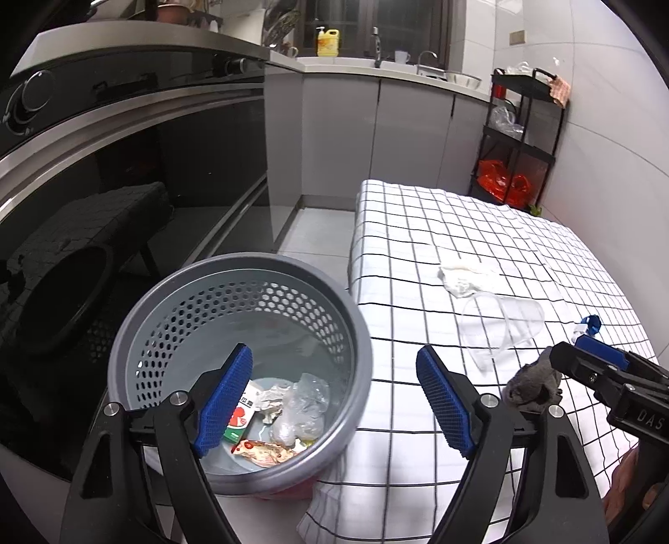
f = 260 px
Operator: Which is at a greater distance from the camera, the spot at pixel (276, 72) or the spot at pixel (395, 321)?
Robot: The spot at pixel (276, 72)
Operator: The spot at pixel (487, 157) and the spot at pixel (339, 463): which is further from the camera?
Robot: The spot at pixel (487, 157)
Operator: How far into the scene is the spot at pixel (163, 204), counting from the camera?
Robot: 32.1 cm
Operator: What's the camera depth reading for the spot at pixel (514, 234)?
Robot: 45.2 cm
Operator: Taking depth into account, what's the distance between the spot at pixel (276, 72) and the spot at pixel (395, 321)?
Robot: 83.4 cm
